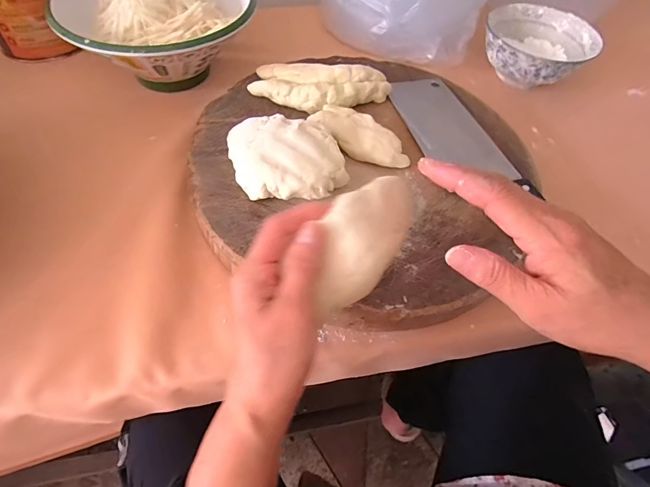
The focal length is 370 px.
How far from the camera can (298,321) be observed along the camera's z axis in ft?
0.675

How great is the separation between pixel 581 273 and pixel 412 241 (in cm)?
15.4

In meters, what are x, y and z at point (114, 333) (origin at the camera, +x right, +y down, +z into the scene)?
(-0.175, 0.075, 0.292)

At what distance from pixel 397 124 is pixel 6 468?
0.699 meters

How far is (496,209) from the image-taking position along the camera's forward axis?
21.3 cm

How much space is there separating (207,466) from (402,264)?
21.2 cm

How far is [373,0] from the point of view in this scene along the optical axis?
20.22 inches

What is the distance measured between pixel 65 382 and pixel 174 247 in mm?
140

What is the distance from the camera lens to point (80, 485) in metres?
0.805

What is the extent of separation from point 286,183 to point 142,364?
193mm

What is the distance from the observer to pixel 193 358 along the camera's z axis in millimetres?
299

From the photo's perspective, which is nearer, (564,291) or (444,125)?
(564,291)

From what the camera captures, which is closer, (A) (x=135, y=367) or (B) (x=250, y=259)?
(B) (x=250, y=259)

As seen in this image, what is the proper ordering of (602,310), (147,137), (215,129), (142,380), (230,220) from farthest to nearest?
(147,137) → (215,129) → (230,220) → (142,380) → (602,310)

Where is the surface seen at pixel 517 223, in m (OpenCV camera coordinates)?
(0.103, -0.011, 0.210)

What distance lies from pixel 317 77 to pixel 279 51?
0.218 m

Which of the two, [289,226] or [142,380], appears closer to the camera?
[289,226]

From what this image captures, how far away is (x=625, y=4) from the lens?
673mm

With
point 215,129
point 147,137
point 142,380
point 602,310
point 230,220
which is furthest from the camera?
point 147,137

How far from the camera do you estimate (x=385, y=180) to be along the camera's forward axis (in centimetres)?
27.9

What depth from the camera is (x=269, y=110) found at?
1.388 feet

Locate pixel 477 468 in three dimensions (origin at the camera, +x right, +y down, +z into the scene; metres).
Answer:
(0.194, 0.290, 0.497)

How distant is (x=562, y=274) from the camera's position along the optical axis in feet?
0.663
